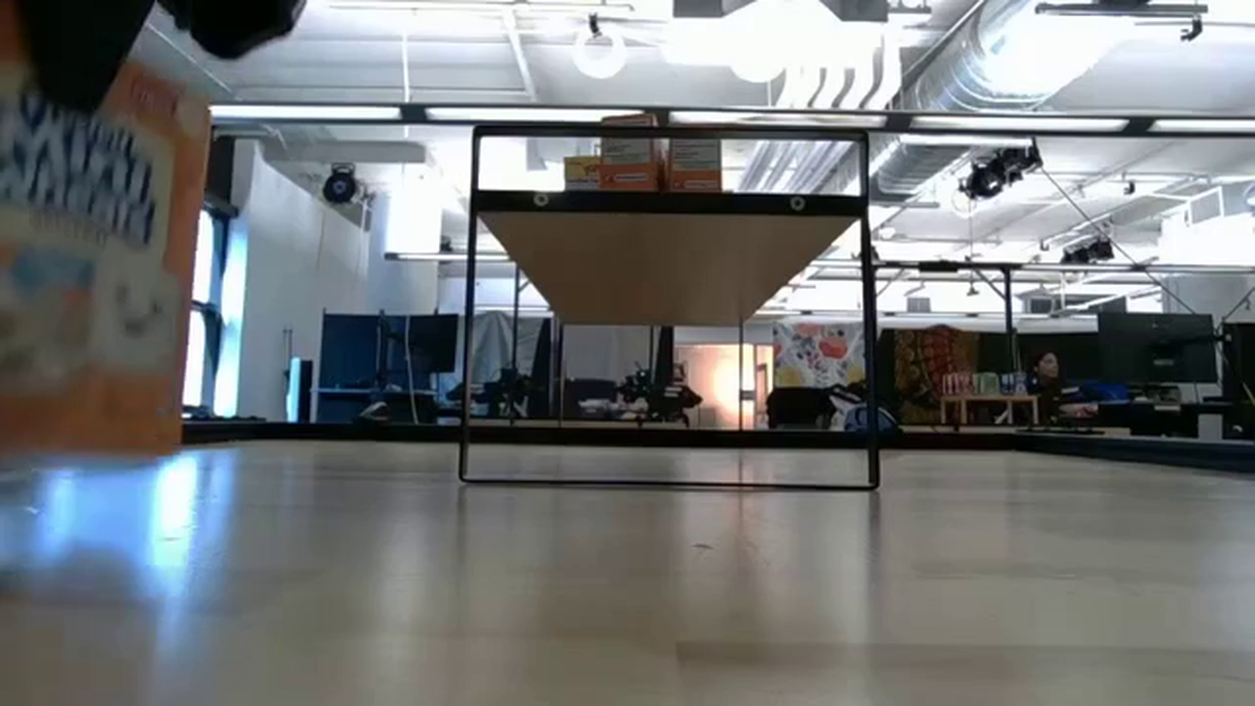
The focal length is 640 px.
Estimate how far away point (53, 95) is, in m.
0.17
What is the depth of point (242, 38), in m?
0.27
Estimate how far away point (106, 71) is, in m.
0.18
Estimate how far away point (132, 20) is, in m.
0.19
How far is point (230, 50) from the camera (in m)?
0.28
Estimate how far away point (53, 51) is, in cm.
17.3
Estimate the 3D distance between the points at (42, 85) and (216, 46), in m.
0.12
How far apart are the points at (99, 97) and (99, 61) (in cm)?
1.0
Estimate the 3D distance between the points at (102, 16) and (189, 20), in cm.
10.1
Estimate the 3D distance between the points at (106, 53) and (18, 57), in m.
0.06
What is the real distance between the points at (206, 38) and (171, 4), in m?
0.02
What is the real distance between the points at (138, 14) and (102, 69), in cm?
2.1
